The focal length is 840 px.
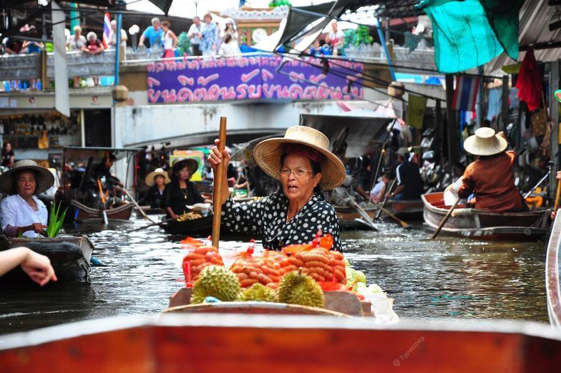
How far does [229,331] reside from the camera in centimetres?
183

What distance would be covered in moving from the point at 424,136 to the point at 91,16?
1489 centimetres

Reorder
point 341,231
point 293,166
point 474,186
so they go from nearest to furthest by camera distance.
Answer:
point 293,166, point 474,186, point 341,231

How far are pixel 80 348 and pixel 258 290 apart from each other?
56.3 inches

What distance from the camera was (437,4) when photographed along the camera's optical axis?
29.7 feet

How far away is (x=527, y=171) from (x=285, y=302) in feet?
39.1

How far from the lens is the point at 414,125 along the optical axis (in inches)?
766

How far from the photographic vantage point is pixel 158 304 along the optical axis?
288 inches

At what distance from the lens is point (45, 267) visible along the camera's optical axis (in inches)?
94.8

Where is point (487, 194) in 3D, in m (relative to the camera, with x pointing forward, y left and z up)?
(11.73, -2.87, -0.12)

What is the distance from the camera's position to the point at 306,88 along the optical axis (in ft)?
83.9

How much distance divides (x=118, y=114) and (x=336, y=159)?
72.3 feet

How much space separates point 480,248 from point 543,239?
1107mm

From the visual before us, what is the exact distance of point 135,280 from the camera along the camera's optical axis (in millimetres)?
8867

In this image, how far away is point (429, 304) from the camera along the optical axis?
7.23m

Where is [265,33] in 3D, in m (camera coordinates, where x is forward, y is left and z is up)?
(30.38, 0.55, 5.49)

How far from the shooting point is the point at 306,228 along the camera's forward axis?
4215 millimetres

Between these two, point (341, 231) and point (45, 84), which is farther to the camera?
point (45, 84)

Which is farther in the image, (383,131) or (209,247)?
(383,131)

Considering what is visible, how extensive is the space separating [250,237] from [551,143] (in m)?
4.87

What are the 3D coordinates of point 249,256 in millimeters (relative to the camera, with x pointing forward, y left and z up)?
(3607, 132, -300)

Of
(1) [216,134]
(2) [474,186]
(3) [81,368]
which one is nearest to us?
(3) [81,368]
